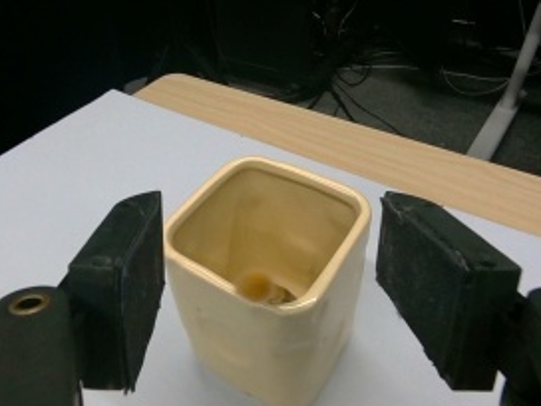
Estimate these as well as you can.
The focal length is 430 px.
- Can you tell how far the cup @ (263, 355) is from the camera?
- Approximately 19.3 cm
- Which one is more in the foreground, the spot at (520, 186) or the spot at (357, 213)?
- The spot at (357, 213)
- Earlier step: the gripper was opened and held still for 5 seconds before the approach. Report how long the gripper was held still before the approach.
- The gripper was held still for 5 seconds.
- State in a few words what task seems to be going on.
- Gripping a cream container
- Give an estimate of the distance between the cup @ (263, 355) and the spot at (368, 56).
- Approximately 195.2 cm
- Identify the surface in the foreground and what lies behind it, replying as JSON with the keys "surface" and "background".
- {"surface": "white sheet or board on a light wood-coloured table", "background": "dark floor area with cables"}
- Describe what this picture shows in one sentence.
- A cream-coloured, square-sided ceramic container with something small inside stands on a white surface between two dark gripper fingers.
